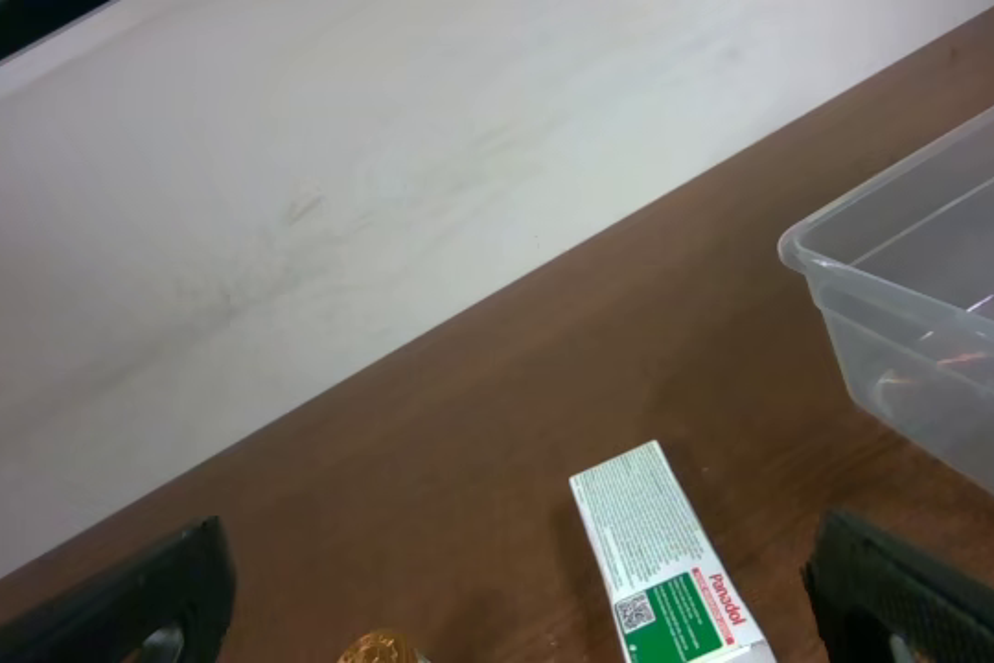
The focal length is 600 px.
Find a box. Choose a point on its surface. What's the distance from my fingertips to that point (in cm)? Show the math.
Where the fingertips would meet: at (520, 545), depth ≈ 9.5 cm
Box: at (681, 614), depth ≈ 23.0 cm
Ahead = object depth - fingertip depth = 23.0 - 9.5 = 13.5 cm
Right of the fingertips ≈ 6.1 cm
Down from the fingertips ≈ 7.5 cm
Total distance = √(ahead² + right² + down²) = √(13.5² + 6.1² + 7.5²) = 16.6 cm
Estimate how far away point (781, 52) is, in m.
0.615
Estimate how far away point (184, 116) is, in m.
0.514
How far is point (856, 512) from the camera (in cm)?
26.2
